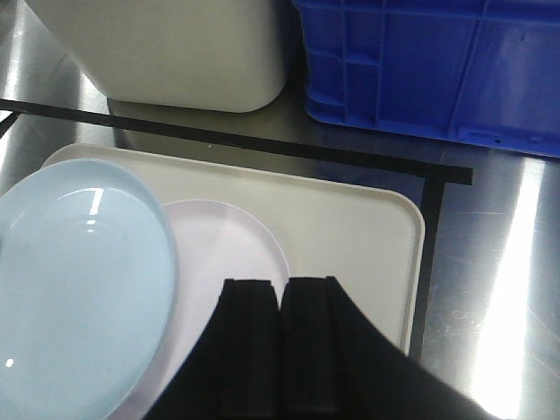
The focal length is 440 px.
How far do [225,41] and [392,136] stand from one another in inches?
6.81

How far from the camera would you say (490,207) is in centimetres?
36.5

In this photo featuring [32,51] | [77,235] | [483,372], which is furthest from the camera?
[32,51]

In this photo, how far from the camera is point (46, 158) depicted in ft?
1.546

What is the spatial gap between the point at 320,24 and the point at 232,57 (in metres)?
0.085

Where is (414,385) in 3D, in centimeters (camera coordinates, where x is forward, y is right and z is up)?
(7.3, 2.2, -2.8)

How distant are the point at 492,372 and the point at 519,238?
4.21 inches

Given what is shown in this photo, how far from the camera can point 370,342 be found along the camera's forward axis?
0.086 m

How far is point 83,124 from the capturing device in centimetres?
48.6

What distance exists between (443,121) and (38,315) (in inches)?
14.12

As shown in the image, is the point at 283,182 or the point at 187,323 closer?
the point at 187,323

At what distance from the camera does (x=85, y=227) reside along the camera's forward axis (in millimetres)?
341

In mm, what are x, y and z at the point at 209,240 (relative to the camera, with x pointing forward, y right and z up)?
(379, -61, -26)

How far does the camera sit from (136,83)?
0.447 metres

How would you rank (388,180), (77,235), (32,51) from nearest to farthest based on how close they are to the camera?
(77,235), (388,180), (32,51)

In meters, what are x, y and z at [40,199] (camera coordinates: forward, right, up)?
(0.336, -0.181, 0.008)

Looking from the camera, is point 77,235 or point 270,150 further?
point 270,150

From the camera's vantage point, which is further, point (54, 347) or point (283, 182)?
point (283, 182)

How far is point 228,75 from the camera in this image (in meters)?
0.404

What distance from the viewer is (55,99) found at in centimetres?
51.7

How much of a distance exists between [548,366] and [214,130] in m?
0.342

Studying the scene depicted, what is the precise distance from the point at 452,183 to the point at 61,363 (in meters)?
0.332

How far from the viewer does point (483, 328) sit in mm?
320
